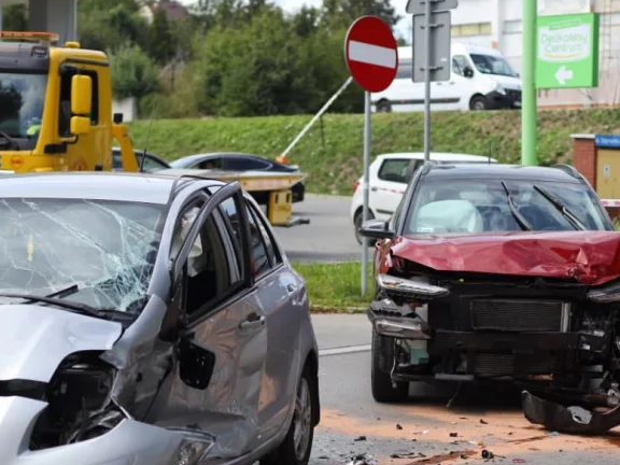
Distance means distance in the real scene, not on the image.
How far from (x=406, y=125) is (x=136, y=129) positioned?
611 inches

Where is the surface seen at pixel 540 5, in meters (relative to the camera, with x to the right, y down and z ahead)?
(10.32, -10.13, 69.01)

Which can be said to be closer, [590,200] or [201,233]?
[201,233]

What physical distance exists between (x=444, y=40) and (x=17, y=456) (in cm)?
1231

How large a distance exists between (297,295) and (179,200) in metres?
1.34

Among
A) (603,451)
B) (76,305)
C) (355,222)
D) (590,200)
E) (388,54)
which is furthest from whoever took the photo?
(355,222)

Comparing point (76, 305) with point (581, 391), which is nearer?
point (76, 305)

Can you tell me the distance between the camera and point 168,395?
595 centimetres

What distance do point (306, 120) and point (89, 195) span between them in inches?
1720

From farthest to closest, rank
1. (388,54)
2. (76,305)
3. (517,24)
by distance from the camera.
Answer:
(517,24), (388,54), (76,305)

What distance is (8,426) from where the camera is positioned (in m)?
5.24

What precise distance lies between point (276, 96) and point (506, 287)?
172ft

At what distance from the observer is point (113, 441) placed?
5399 millimetres

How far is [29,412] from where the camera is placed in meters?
5.30

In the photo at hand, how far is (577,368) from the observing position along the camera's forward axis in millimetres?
9739

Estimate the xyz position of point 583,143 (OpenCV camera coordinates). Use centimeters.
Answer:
(456, -148, 2562)

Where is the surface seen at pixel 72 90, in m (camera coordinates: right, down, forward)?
(-2.74, -1.63, 18.14)

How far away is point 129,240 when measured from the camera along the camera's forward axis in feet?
21.8

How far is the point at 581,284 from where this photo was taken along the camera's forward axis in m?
9.58

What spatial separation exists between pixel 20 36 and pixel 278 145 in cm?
3123

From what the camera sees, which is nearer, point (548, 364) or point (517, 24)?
point (548, 364)

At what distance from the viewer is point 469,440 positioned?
30.2ft

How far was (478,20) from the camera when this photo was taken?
72203 millimetres
